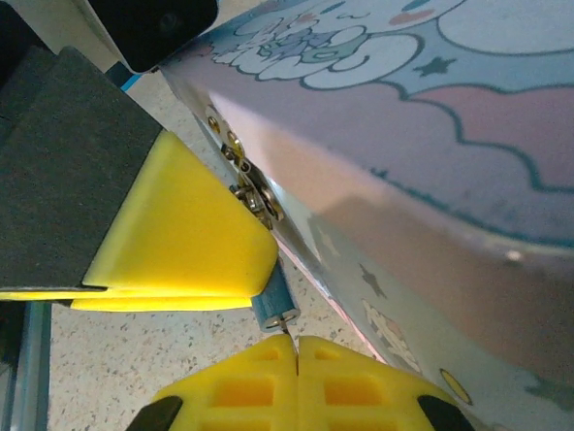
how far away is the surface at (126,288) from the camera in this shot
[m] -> 0.073 metres.
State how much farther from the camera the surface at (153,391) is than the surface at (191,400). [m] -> 0.137 metres.
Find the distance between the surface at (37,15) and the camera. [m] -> 0.119 metres.
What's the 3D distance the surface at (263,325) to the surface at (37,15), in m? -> 0.119 metres.
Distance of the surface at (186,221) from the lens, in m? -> 0.080 metres.
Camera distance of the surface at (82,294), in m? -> 0.077 metres.
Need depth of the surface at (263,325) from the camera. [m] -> 0.093 metres.
